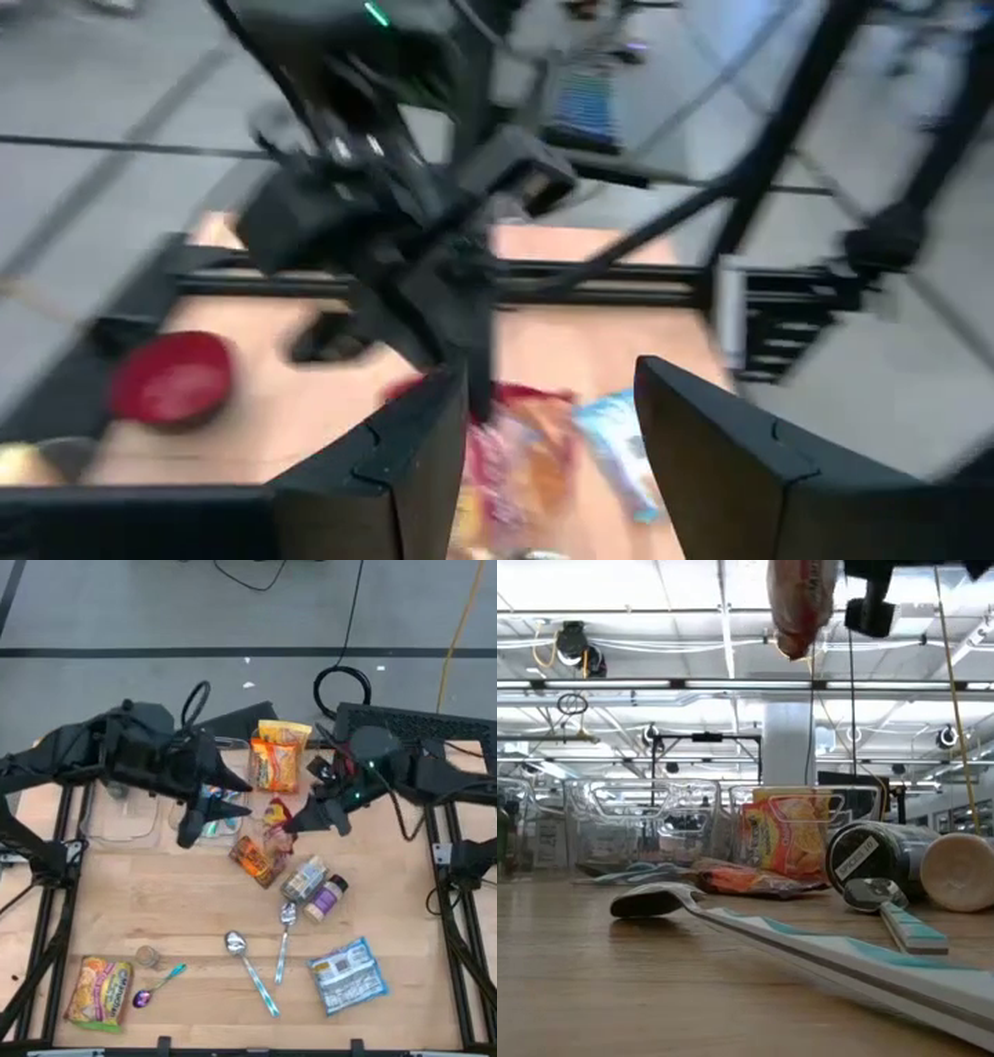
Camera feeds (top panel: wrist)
The camera depth at the spot at (x=161, y=124) is 97.5 inches.
The camera depth at the red bowl at (x=168, y=381) is 20.8 inches.
The camera depth at the spot at (x=470, y=300) is 9.7 inches.
The camera depth at the spot at (x=446, y=256) is 9.3 inches.
The camera depth at the spot at (x=599, y=383) is 25.1 inches.
The camera depth at the spot at (x=81, y=41) is 118.1 inches.
